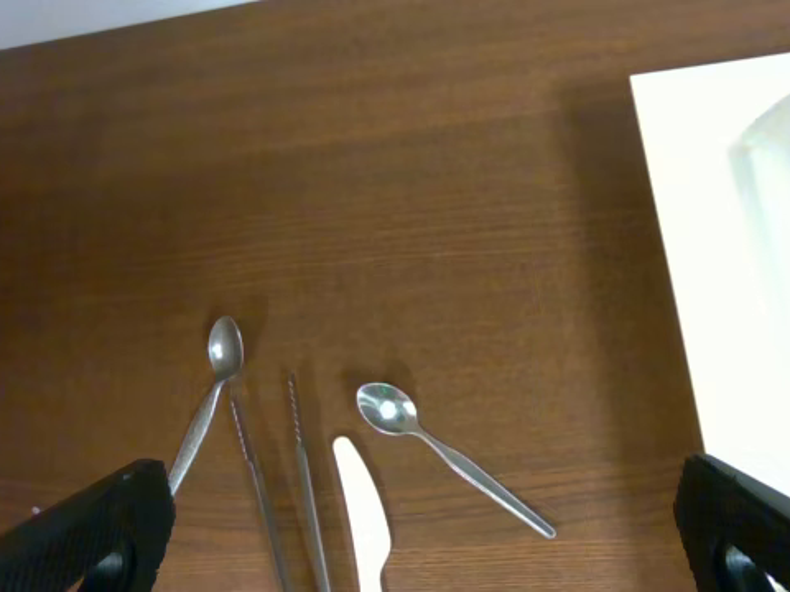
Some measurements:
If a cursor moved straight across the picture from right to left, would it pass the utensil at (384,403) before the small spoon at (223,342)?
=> yes
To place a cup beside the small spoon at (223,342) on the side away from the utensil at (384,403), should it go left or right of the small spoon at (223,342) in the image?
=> left
